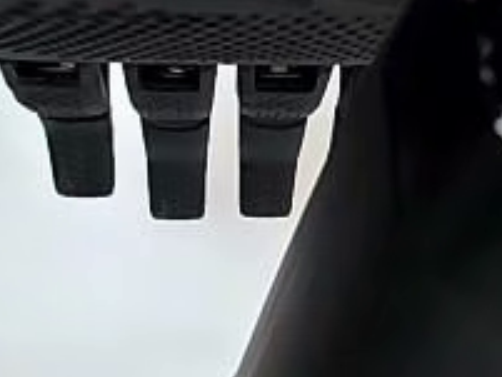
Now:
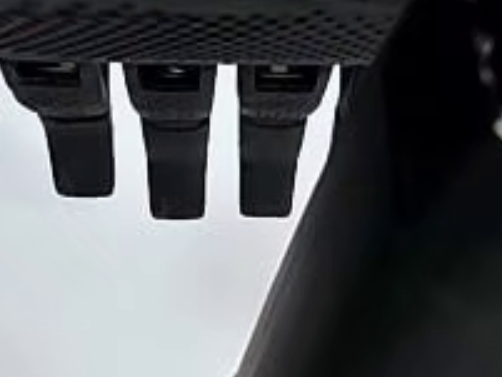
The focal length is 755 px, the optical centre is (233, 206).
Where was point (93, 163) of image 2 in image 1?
on the gripper
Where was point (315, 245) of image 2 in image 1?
on the gripper
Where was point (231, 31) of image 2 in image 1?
on the gripper
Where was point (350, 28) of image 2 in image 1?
on the gripper
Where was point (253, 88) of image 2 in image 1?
on the gripper
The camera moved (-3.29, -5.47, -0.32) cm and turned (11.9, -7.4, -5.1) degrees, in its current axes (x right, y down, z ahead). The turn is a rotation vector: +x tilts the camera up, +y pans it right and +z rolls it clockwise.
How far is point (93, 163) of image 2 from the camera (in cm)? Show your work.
Match in image 1: it moves with the camera, so can't triangulate
Depth ≈ 17.8 cm
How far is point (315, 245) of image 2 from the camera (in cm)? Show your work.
Match in image 1: it moves with the camera, so can't triangulate
Depth ≈ 6.2 cm
